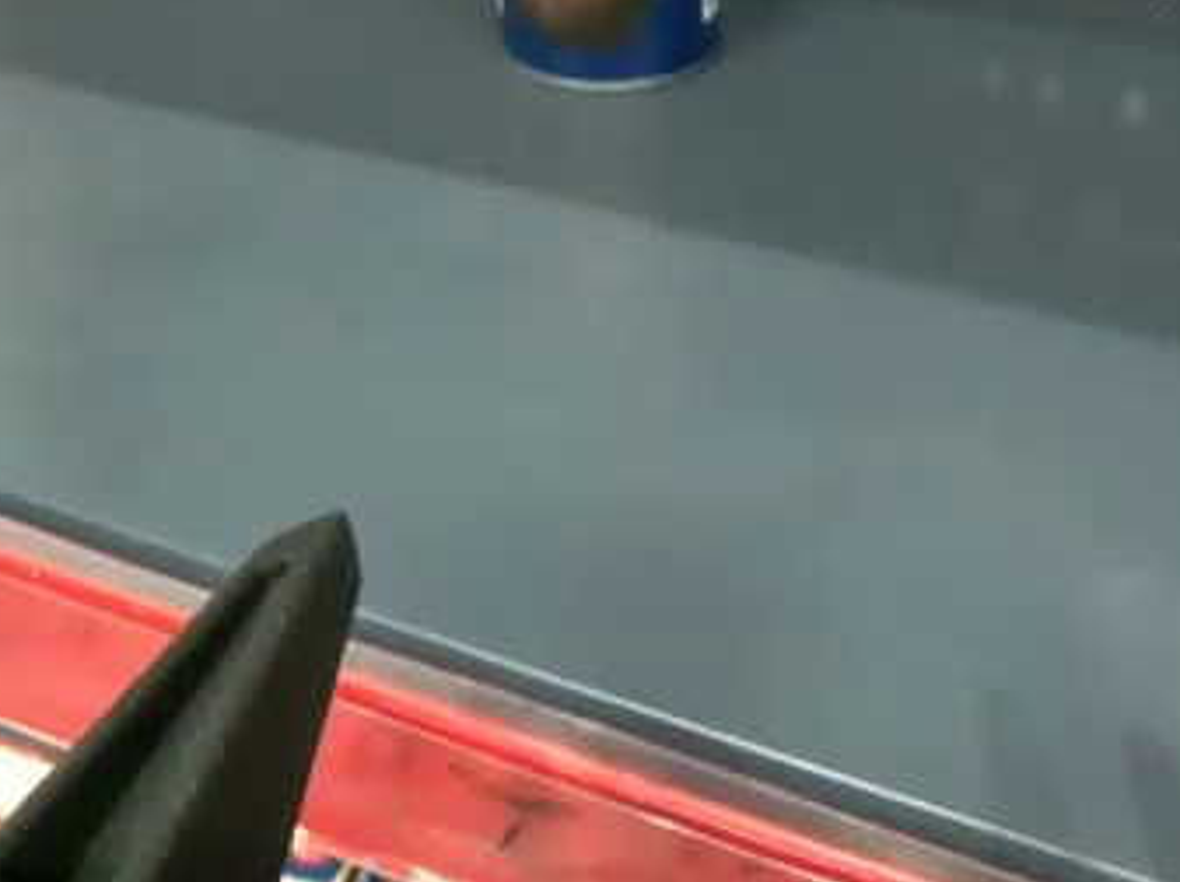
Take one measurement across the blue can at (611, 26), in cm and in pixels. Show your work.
True size ≈ 5.7 cm
Opposite edges: (502, 26), (716, 26)
Size in the image = 716 - 502 = 214 px
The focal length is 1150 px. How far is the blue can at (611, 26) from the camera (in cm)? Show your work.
Depth = focal length · true size / size in the image = 1150 · 5.7 / 214 = 30.6 cm
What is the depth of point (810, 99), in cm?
29.7
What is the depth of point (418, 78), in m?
0.303
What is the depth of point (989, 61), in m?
0.308
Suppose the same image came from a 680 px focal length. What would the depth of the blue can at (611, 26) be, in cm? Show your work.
Depth = focal length · true size / size in the image = 680 · 5.7 / 214 = 18.1 cm
